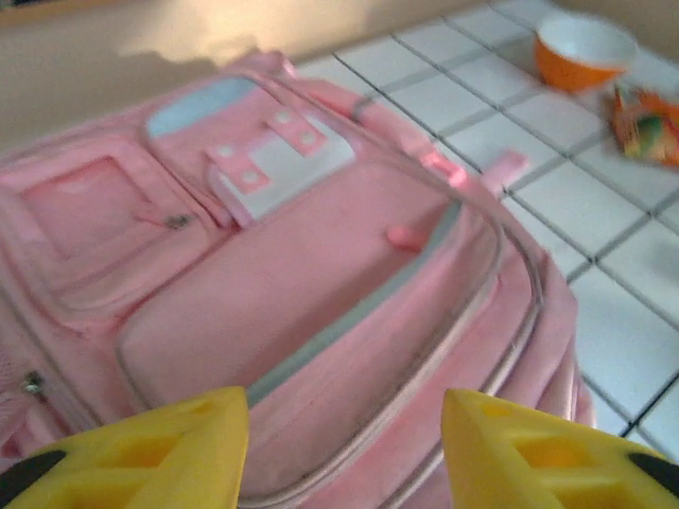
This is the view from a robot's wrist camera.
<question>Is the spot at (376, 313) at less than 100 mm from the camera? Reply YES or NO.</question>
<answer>NO.</answer>
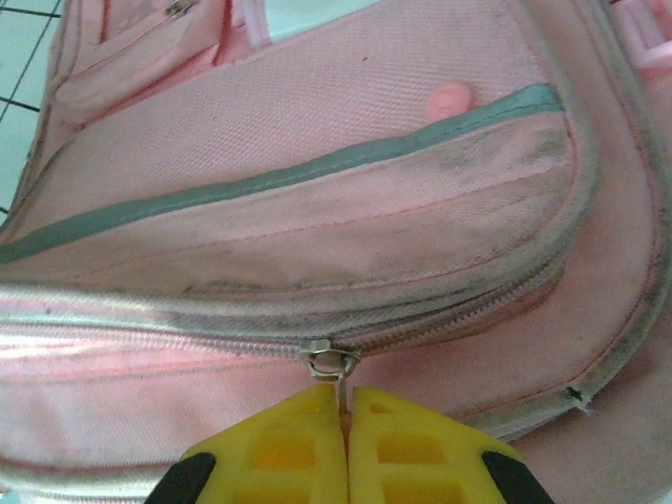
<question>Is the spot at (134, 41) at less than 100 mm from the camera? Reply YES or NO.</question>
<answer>NO.</answer>
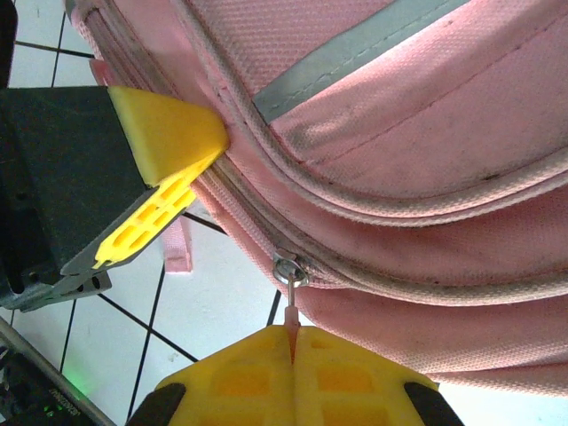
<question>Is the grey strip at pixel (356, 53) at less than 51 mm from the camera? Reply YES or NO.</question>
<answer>NO.</answer>
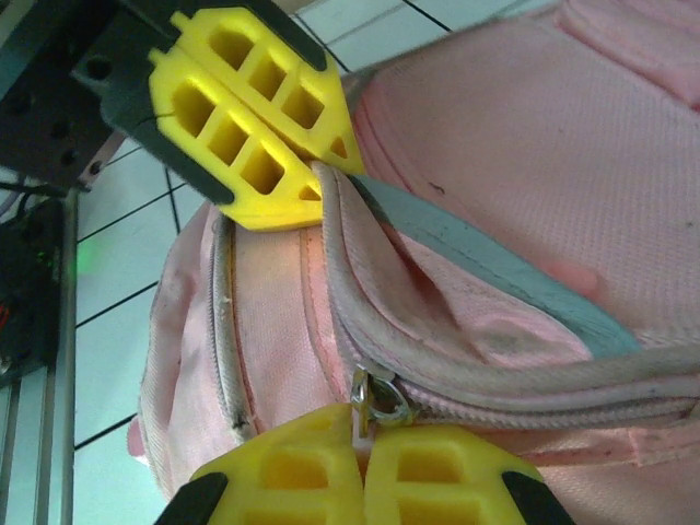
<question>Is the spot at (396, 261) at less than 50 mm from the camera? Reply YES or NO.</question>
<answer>NO.</answer>
